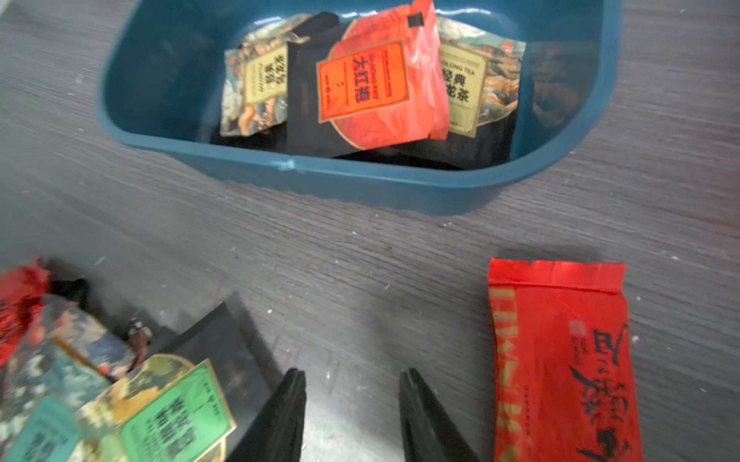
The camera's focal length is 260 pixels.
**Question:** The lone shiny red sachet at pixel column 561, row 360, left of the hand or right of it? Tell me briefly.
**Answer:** Should be right.

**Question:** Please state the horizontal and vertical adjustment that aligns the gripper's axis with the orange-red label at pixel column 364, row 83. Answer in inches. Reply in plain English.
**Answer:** 0.1 in right and 3.6 in up in the gripper's own frame.

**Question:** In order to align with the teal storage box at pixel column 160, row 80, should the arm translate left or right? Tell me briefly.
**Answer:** Left, no doubt.

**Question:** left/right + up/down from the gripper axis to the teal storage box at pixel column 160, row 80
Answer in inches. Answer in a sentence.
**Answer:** The sideways and vertical offset from the gripper's axis to the teal storage box at pixel column 160, row 80 is 5.2 in left and 3.8 in up.

